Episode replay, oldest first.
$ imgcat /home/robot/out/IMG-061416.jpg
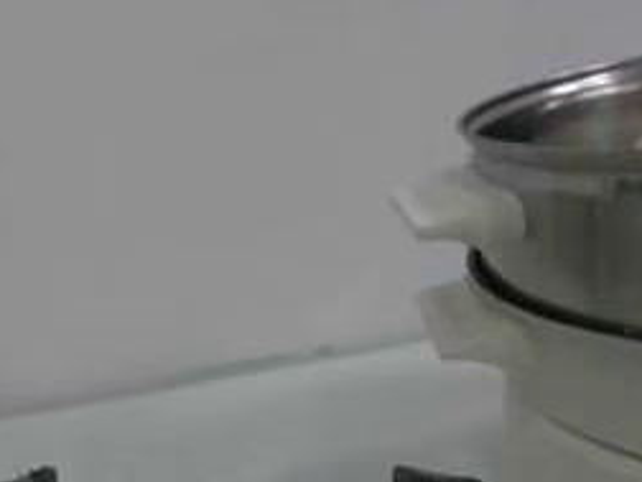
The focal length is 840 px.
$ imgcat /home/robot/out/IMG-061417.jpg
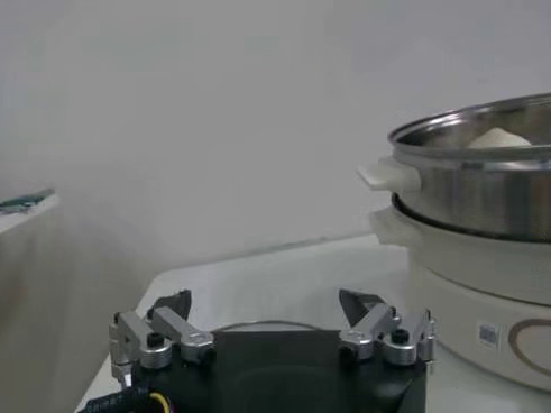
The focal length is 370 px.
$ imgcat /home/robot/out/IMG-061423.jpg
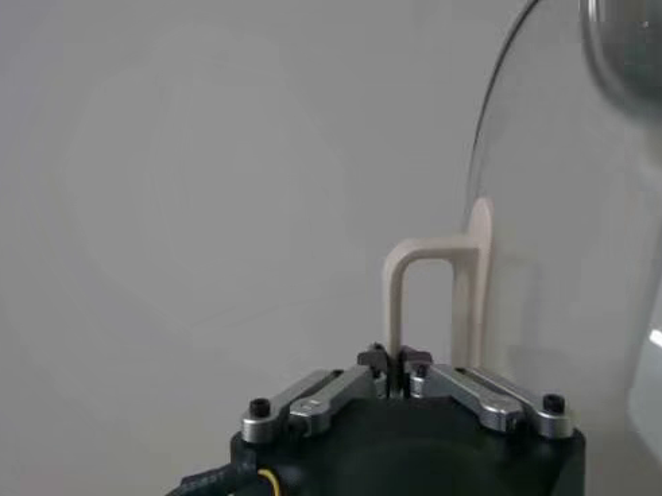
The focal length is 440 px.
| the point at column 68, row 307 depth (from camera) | 65.6 centimeters |
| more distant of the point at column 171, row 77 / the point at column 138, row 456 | the point at column 138, row 456 |
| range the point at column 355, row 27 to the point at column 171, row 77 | 22.0 centimeters |
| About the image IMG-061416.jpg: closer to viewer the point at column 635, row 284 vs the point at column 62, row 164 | the point at column 635, row 284 |
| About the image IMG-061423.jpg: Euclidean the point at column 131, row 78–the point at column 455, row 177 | 39.7 centimeters |
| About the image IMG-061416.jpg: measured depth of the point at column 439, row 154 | 70.4 centimeters |
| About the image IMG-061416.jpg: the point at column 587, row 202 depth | 33.0 centimeters |
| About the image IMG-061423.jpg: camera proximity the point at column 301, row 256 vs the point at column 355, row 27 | the point at column 355, row 27 |
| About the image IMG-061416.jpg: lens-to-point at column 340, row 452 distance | 57.0 centimeters |
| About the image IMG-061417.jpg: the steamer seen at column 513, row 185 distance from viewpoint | 27.7 centimeters |
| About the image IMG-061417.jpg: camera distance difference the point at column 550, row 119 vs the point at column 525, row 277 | 16.5 centimeters |
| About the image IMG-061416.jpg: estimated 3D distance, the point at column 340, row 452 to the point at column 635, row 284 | 29.3 centimeters |
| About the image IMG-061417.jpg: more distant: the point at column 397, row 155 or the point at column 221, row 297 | the point at column 221, row 297 |
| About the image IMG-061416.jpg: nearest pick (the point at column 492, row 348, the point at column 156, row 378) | the point at column 492, row 348 |
